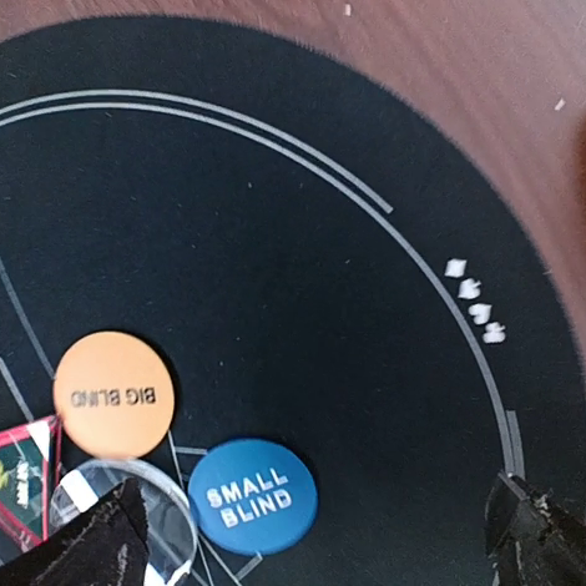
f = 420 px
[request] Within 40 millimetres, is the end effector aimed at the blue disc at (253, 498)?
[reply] no
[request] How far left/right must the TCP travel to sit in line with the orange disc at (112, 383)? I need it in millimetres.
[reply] 76 millimetres to the left or so.
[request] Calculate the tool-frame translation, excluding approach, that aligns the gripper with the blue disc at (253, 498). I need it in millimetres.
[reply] It's 24 millimetres to the left and 45 millimetres down.
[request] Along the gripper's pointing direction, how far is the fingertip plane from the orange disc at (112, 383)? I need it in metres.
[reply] 0.052 metres more.
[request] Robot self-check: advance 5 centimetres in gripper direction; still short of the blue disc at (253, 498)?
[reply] no
